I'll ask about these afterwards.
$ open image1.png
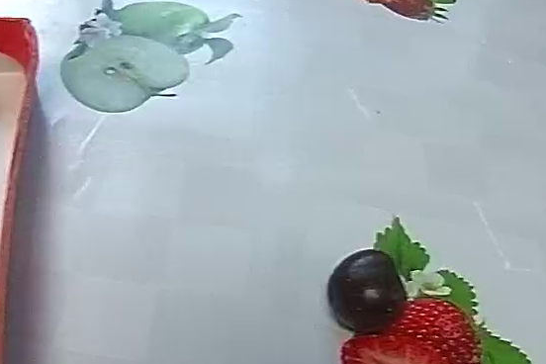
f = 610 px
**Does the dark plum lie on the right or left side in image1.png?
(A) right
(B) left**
(A)

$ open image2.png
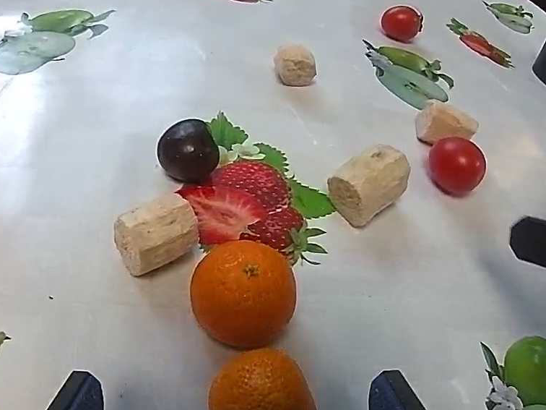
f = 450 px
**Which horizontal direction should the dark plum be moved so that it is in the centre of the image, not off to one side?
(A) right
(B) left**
(A)

